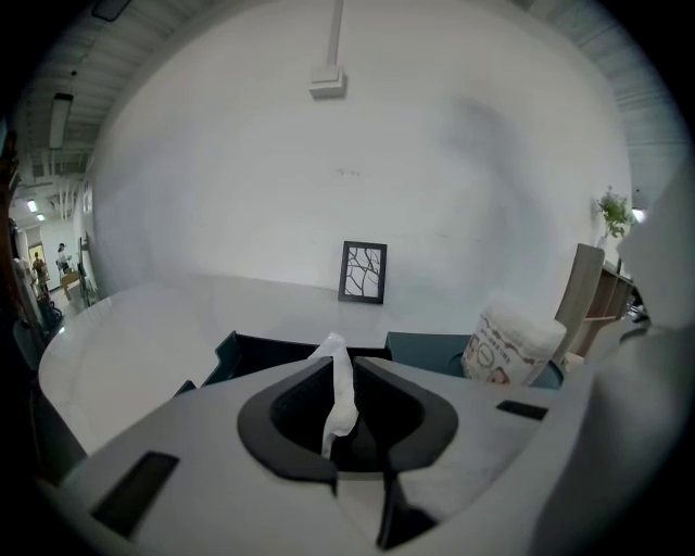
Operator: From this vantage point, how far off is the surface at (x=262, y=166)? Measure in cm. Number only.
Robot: 37.9
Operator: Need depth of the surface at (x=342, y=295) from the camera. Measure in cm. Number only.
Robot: 40.5
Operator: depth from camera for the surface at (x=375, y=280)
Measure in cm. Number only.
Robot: 40.5
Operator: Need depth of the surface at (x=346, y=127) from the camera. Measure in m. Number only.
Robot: 0.332
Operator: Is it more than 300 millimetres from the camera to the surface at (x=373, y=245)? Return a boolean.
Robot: true
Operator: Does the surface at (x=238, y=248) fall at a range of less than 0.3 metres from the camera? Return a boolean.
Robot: false
